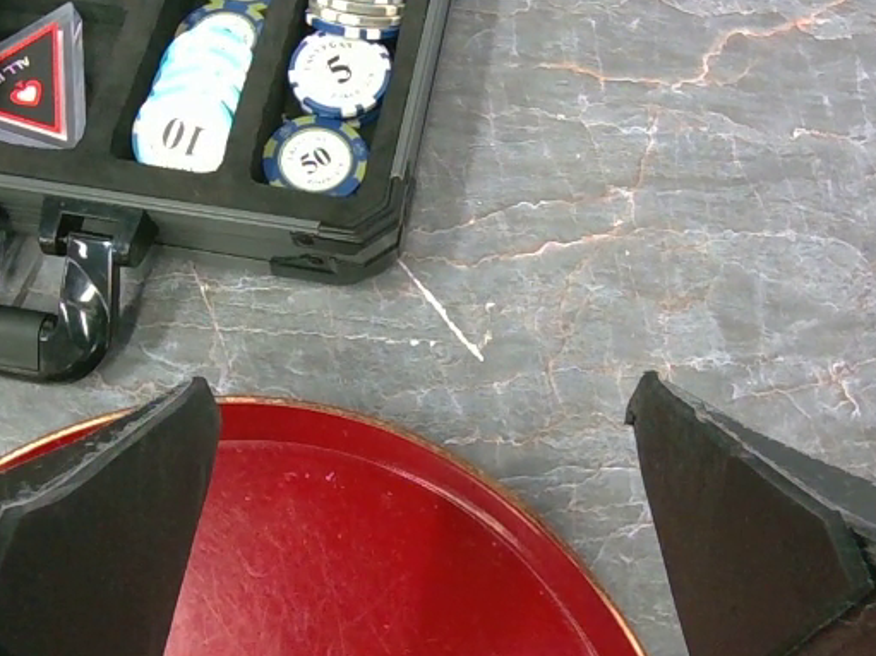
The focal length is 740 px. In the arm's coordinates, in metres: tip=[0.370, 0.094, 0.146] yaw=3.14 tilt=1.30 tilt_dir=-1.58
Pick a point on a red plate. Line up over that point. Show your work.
Red plate: pixel (388, 600)
Where the gripper would land: (413, 502)
Error right in the picture ≈ -0.009 m
Error up in the picture ≈ -0.033 m
Picture right, in the arm's axes = (cos(yaw), sin(yaw)) = (cos(3.14), sin(3.14)) = (-1.000, 0.002)
Picture up, in the arm's axes = (-sin(yaw), cos(yaw)) = (-0.002, -1.000)
Move = error right × picture right + error up × picture up = -0.009 × (-1.000, 0.002) + (-0.033) × (-0.002, -1.000) = (0.009, 0.033) m
Goal = tip + move = (0.370, 0.094) + (0.009, 0.033) = (0.379, 0.127) m
Distance to move = √(0.009² + 0.033²) = 0.034 m
Lined up before the move (within 0.02 m)? 0.034 ≥ 0.02, so no
